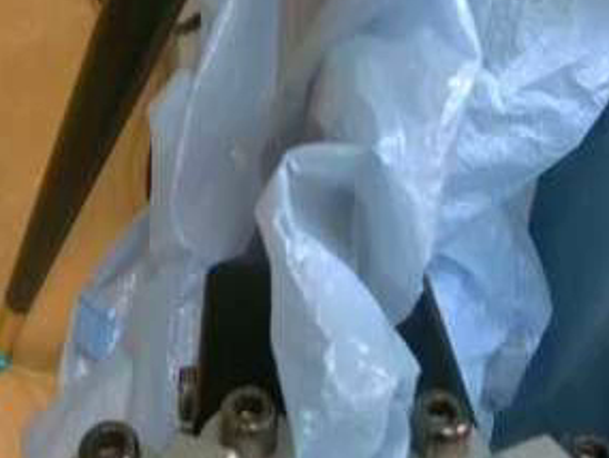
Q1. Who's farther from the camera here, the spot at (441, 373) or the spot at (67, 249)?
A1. spot at (67, 249)

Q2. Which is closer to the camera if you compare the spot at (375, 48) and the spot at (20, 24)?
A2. spot at (375, 48)

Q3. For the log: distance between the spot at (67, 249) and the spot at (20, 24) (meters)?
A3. 0.241

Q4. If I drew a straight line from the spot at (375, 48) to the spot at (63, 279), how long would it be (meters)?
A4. 0.712

